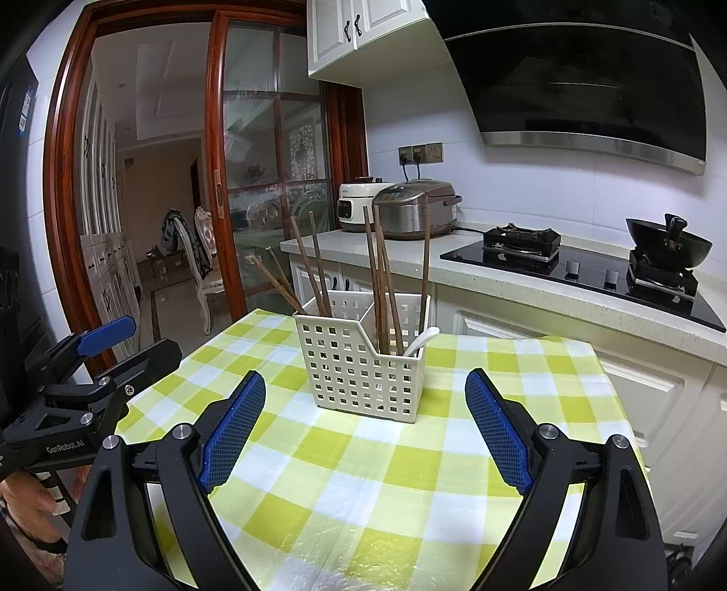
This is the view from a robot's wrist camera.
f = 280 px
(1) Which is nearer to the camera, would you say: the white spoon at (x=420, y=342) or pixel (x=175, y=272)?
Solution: The white spoon at (x=420, y=342)
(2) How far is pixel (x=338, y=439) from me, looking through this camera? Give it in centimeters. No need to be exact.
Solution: About 32 centimeters
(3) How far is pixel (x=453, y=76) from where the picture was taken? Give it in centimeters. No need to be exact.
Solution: About 90 centimeters
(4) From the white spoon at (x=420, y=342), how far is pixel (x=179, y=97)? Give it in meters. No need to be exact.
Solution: About 4.95 meters
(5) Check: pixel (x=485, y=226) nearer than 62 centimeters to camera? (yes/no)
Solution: No
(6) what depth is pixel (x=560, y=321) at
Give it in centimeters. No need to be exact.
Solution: About 47 centimeters
